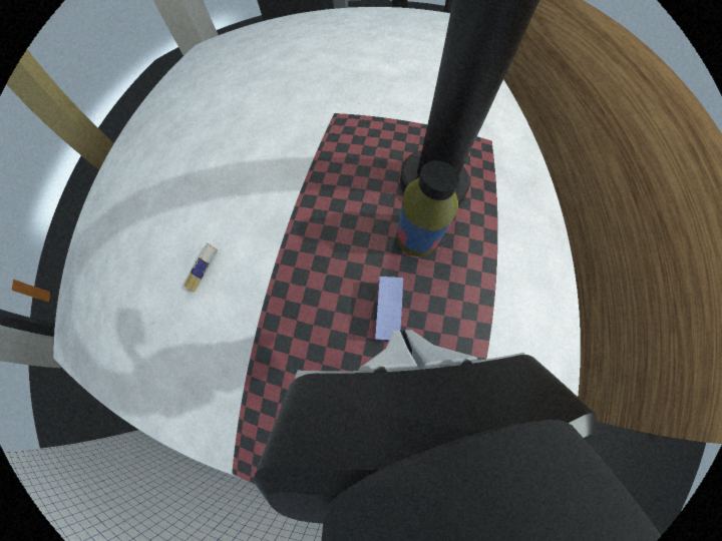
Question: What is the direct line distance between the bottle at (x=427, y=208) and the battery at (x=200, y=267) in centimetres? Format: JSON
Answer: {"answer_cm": 27.7}

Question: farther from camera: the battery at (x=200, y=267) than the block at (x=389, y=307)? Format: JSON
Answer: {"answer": true}

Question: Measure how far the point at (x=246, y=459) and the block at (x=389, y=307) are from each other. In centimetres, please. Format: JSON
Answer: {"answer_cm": 25.7}

